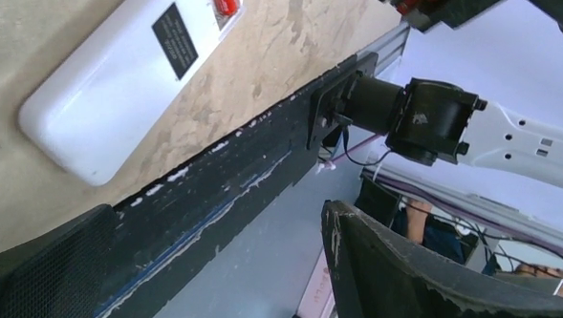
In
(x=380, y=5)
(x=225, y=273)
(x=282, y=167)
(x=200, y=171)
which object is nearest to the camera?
(x=200, y=171)

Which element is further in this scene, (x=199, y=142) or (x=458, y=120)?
(x=458, y=120)

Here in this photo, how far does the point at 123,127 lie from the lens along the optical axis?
176mm

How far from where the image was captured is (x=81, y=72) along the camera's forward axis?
0.485 ft

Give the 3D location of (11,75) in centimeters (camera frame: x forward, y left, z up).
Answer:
(13.9, 9.8, 3.0)

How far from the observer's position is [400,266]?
3.52 inches

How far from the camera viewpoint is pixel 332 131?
0.52m

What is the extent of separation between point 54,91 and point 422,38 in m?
0.70

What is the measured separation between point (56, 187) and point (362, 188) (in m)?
0.79

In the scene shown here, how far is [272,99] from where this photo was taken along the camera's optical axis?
353 mm

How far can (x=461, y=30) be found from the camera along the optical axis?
2.277ft

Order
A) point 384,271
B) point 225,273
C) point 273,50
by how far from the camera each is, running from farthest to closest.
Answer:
point 225,273, point 273,50, point 384,271

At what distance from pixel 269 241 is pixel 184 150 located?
24.2 cm

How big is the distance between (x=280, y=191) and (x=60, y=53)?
12.24 inches

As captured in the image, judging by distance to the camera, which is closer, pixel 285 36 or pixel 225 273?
pixel 285 36

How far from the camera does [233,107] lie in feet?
0.97

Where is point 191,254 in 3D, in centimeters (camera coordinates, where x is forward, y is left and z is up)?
(31.3, 6.9, -7.3)

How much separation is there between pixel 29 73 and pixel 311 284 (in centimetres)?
73.3

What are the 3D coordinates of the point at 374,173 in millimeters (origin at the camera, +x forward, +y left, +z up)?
(869, -188, -29)

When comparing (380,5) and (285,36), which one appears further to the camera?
(380,5)

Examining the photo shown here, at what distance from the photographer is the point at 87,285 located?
112mm

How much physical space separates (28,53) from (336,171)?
1.771ft

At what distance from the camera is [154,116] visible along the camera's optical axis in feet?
0.63
